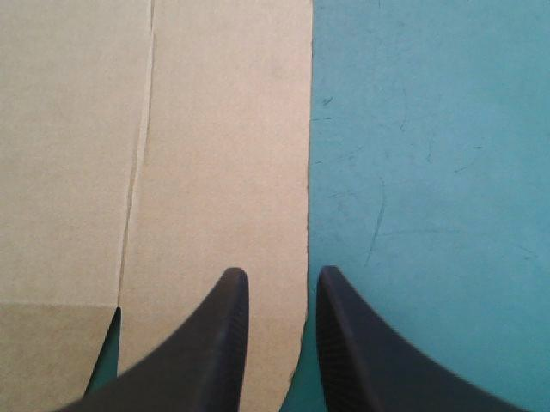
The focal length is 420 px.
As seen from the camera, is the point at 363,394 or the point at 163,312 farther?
the point at 163,312

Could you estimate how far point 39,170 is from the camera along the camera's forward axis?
24.0 centimetres

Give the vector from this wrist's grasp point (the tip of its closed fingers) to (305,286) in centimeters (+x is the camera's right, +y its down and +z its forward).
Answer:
(1.5, 2.1, 10.0)

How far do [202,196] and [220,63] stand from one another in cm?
8.1

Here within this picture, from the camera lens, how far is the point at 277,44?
25.6 cm

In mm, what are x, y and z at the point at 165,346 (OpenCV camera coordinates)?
(-20, 30, 80)

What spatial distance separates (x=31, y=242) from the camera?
0.760 feet

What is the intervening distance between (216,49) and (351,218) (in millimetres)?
129

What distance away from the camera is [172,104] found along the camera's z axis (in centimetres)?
24.9

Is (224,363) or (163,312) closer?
(224,363)

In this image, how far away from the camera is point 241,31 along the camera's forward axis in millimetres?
259

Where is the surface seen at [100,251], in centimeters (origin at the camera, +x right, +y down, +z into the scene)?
(-9.3, 3.5, 23.0)

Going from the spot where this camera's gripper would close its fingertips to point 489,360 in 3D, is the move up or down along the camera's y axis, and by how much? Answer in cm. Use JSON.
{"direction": "down", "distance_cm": 5.4}

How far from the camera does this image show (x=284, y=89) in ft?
0.817

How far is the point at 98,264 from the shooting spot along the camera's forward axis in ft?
0.750

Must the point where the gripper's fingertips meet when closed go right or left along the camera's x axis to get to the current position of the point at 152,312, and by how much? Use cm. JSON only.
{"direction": "left", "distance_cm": 6.4}

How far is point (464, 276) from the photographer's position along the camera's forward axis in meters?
0.220

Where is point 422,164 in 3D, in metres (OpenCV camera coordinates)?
(0.082, -0.012, 0.236)

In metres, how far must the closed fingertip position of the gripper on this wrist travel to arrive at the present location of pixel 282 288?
0.102

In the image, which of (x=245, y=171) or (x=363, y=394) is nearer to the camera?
(x=363, y=394)

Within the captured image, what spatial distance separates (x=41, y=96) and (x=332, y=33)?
0.176 m

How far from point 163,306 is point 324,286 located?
141 millimetres

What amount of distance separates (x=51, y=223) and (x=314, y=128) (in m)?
0.155

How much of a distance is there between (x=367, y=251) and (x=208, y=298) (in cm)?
14.3

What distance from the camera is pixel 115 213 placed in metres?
0.234
